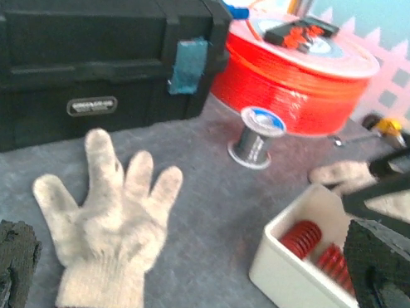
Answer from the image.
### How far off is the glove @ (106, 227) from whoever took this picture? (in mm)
Approx. 297 millimetres

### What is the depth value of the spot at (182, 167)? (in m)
Approx. 0.44 metres

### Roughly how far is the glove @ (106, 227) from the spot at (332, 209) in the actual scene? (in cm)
Approx. 23 centimetres

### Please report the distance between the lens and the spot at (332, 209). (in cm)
Approx. 35 centimetres

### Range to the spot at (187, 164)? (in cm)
Approx. 44 centimetres

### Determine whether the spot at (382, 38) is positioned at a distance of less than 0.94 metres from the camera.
Yes

